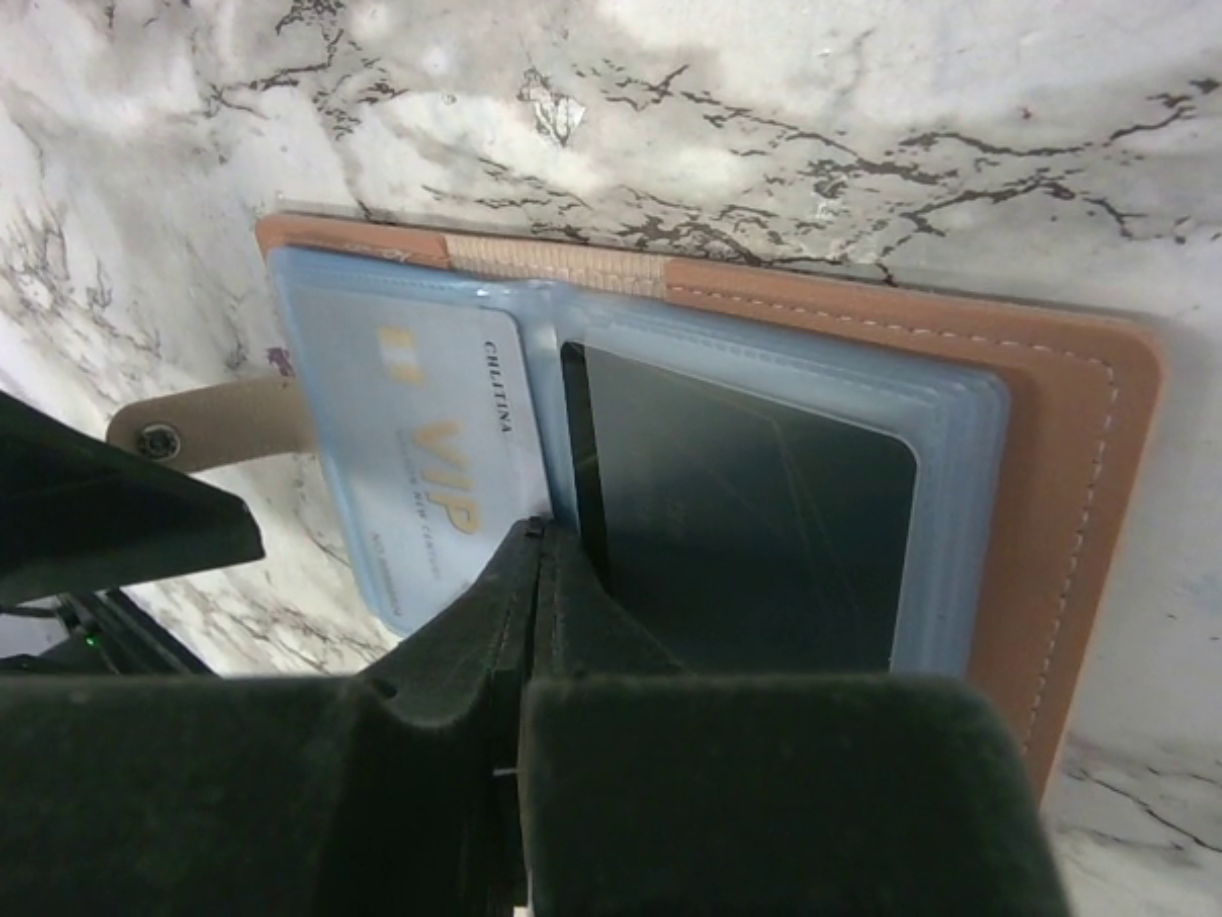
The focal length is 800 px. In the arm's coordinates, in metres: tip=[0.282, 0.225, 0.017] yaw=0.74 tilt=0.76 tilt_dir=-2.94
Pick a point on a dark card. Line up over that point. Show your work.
Dark card: pixel (737, 513)
Where the gripper would land: (569, 526)
Error right in the image ≈ 0.042 m
Error up in the image ≈ 0.028 m
Image right, in the arm's axes = (cos(yaw), sin(yaw)) = (cos(0.74), sin(0.74)) = (0.738, 0.674)
Image up, in the arm's axes = (-sin(yaw), cos(yaw)) = (-0.674, 0.738)
Move = error right × image right + error up × image up = 0.042 × (0.738, 0.674) + 0.028 × (-0.674, 0.738) = (0.012, 0.049) m
New position = tip + move = (0.282, 0.225) + (0.012, 0.049) = (0.294, 0.274) m
Distance to move = √(0.012² + 0.049²) = 0.050 m
Lined up to begin with (within 0.02 m)? 0.050 ≥ 0.02, so no
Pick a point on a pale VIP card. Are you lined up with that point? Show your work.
Pale VIP card: pixel (444, 472)
Where the gripper would land: (569, 526)
Error right in the image ≈ -0.022 m
Error up in the image ≈ 0.010 m
Image right, in the arm's axes = (cos(yaw), sin(yaw)) = (cos(0.74), sin(0.74)) = (0.738, 0.674)
Image up, in the arm's axes = (-sin(yaw), cos(yaw)) = (-0.674, 0.738)
Move = error right × image right + error up × image up = -0.022 × (0.738, 0.674) + 0.010 × (-0.674, 0.738) = (-0.023, -0.007) m
New position = tip + move = (0.282, 0.225) + (-0.023, -0.007) = (0.259, 0.218) m
Distance to move = √((-0.023)² + (-0.007)²) = 0.024 m
Lined up (within 0.02 m)? 0.024 ≥ 0.02, so no
